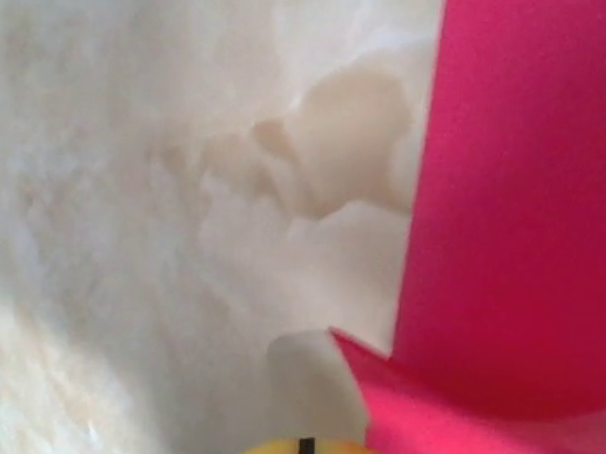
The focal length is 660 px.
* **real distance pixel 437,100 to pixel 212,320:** 8 cm
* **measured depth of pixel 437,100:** 10 cm
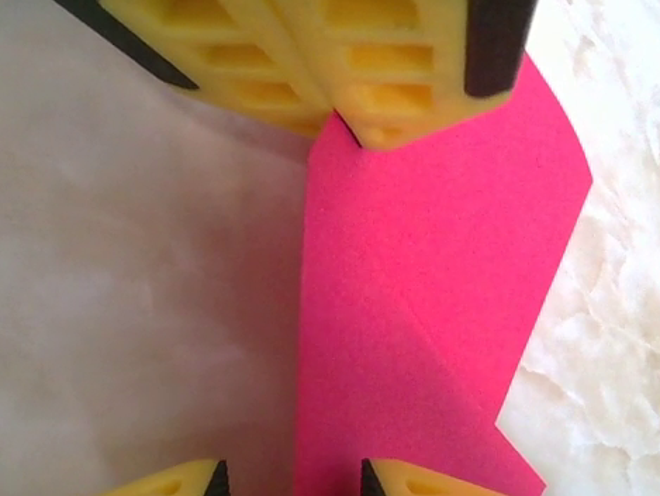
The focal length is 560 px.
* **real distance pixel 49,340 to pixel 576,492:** 15 cm
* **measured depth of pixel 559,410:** 17 cm
